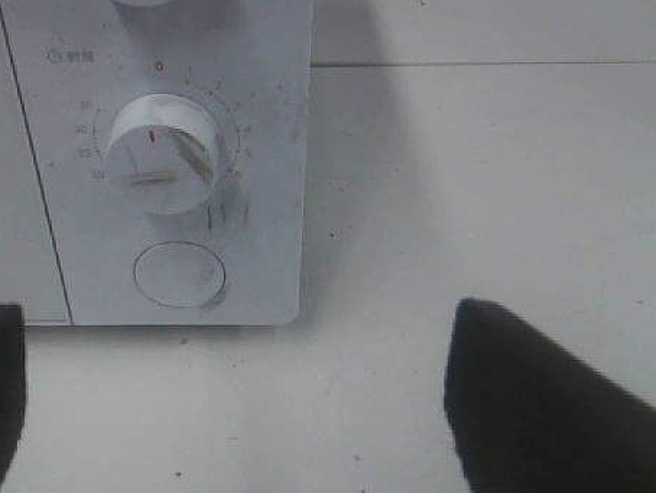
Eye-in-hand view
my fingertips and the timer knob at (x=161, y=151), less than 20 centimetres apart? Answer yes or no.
yes

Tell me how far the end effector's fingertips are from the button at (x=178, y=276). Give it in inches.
6.4

